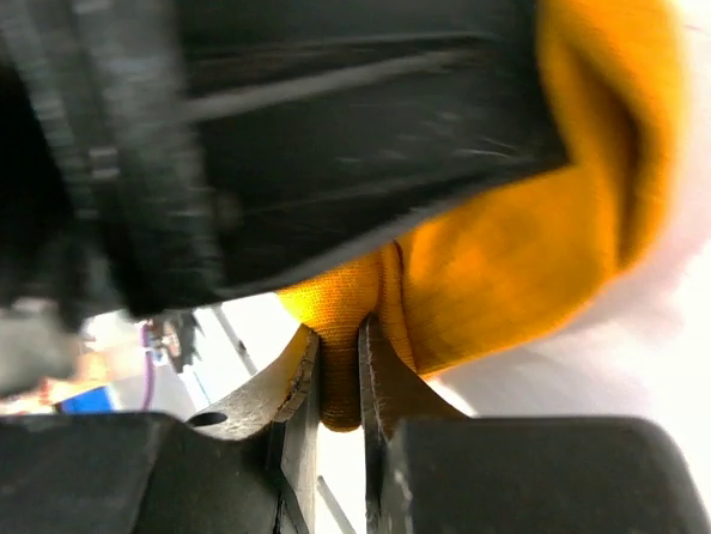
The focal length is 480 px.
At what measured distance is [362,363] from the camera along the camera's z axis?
0.103 meters

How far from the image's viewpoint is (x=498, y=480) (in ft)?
0.101

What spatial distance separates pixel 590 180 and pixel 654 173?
1.1 centimetres

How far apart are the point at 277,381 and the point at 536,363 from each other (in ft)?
0.209

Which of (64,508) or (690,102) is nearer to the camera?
(64,508)

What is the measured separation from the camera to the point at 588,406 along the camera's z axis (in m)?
0.106

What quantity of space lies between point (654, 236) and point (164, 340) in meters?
0.383

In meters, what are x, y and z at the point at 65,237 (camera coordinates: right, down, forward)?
(-0.032, -0.003, 0.052)

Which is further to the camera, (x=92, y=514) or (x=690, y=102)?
(x=690, y=102)

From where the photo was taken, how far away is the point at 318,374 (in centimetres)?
9.6

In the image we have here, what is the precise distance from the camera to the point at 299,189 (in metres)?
0.061

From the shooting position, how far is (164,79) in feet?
0.147

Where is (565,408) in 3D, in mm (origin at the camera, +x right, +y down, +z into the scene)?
(50, 34, 111)

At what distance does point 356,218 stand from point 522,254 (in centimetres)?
5.3

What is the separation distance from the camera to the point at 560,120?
0.242 feet

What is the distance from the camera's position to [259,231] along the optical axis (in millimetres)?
60

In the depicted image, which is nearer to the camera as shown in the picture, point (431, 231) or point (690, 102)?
point (690, 102)

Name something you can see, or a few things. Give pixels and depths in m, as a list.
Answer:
- sock (539, 249): 0.099 m
